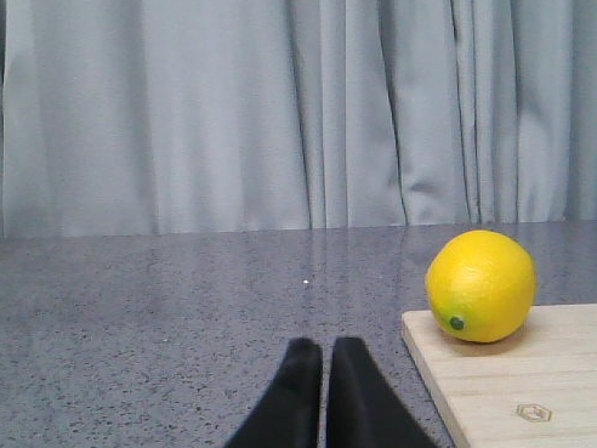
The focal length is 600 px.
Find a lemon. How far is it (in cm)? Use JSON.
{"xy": [481, 287], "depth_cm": 35.9}
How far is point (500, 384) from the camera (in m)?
0.34
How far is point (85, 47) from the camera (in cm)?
70.0
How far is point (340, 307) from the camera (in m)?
0.50
